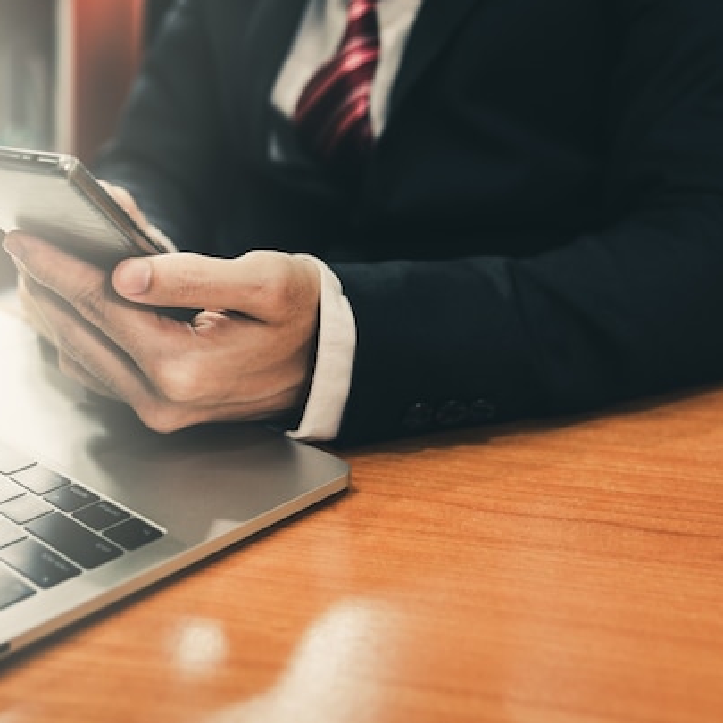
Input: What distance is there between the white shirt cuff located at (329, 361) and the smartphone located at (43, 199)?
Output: 0.186 m.
